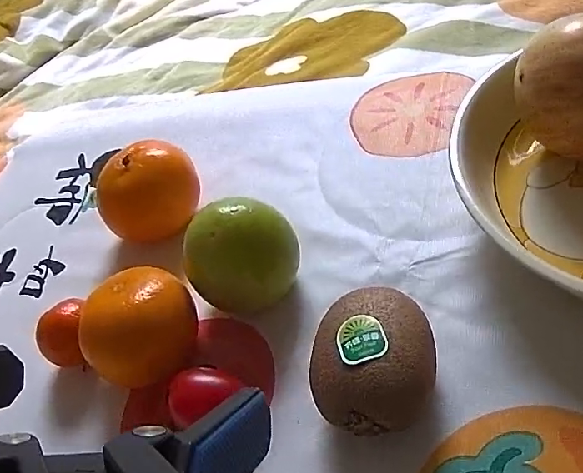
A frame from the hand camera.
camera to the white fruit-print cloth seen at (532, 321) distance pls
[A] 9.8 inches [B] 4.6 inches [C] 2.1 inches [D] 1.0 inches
[A] 9.8 inches
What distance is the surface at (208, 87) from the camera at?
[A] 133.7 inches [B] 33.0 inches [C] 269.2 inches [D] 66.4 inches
[B] 33.0 inches
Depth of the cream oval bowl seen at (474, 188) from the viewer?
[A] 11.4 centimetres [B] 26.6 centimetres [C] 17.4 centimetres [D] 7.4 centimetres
[B] 26.6 centimetres
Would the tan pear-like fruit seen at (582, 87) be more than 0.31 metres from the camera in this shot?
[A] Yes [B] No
[B] No
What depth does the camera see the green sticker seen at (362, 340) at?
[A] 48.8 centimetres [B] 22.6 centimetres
[B] 22.6 centimetres
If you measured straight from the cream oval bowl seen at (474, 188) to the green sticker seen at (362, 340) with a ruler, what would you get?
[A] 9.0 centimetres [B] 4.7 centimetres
[A] 9.0 centimetres
